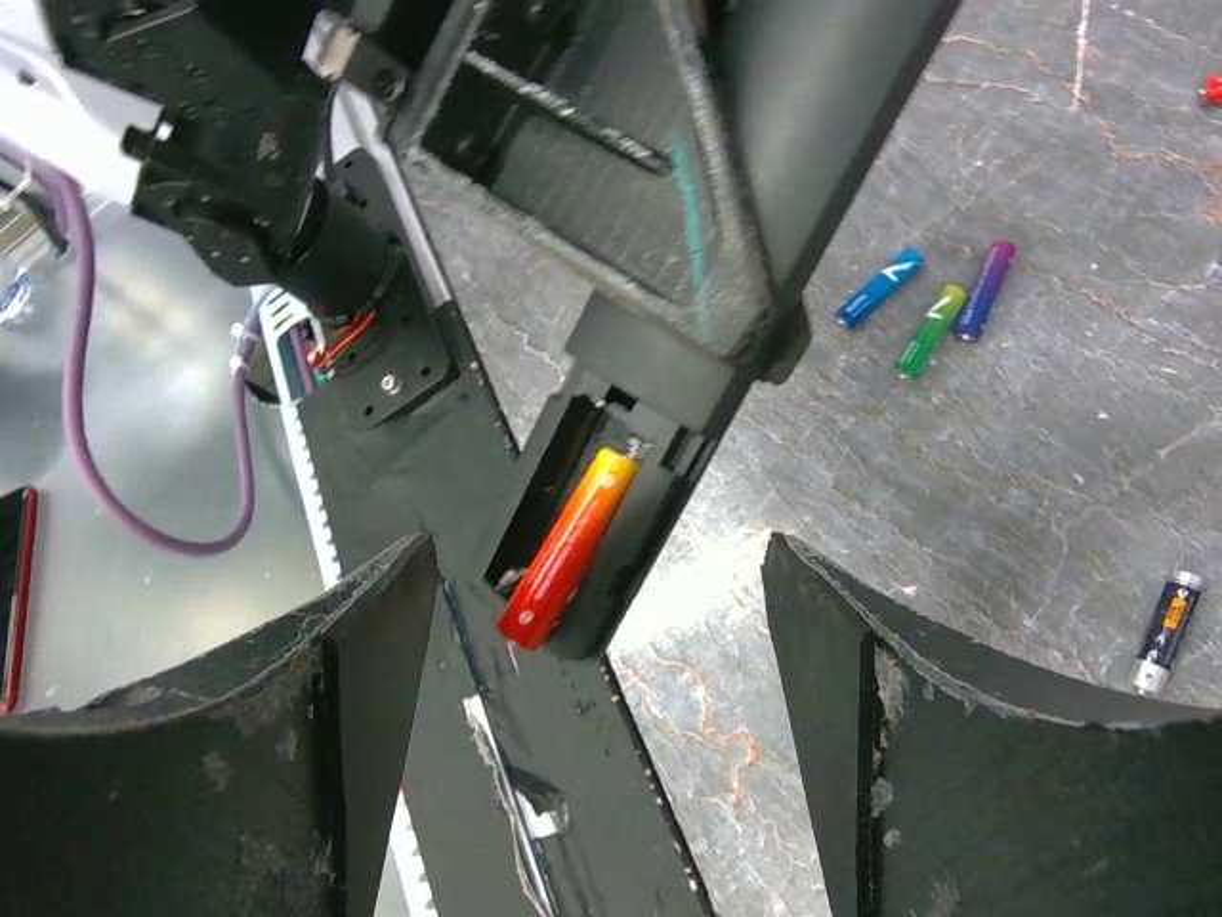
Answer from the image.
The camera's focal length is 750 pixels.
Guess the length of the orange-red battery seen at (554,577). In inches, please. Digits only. 1.7
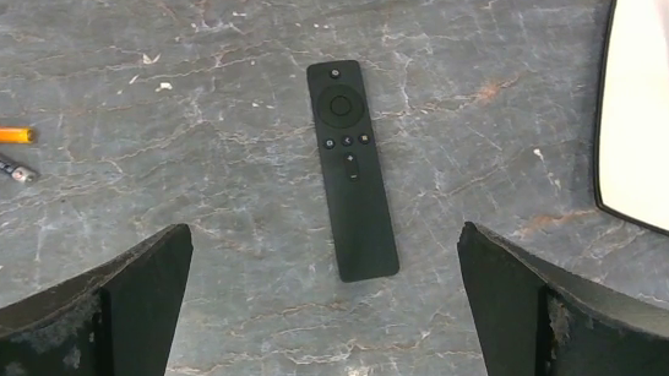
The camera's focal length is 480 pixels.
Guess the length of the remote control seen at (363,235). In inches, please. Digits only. 5.9
